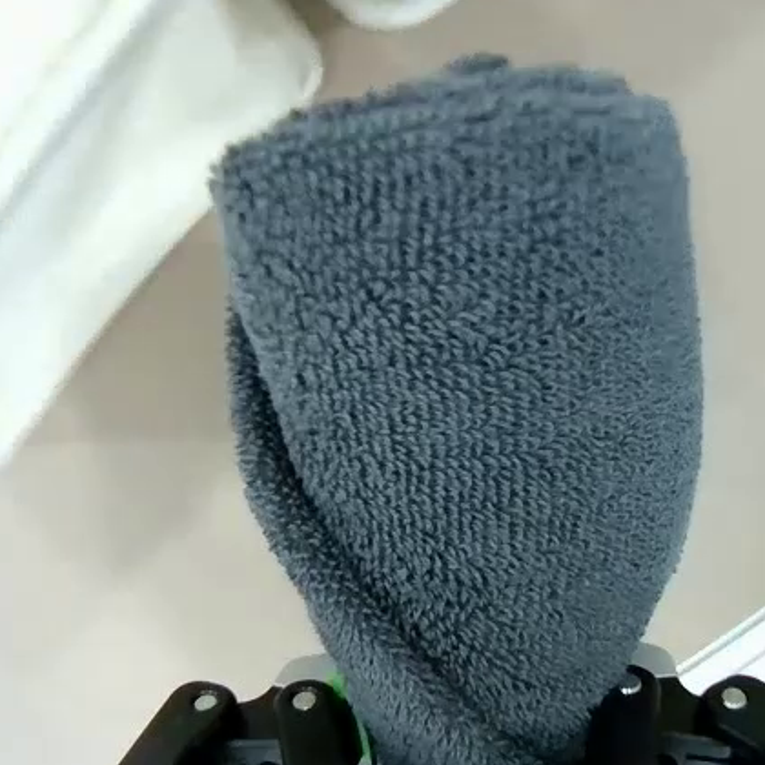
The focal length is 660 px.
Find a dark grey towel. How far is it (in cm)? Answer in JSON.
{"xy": [465, 363], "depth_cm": 7.7}
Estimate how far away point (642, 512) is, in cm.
9.4
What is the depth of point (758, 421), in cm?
28.4
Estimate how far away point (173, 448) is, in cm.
30.3
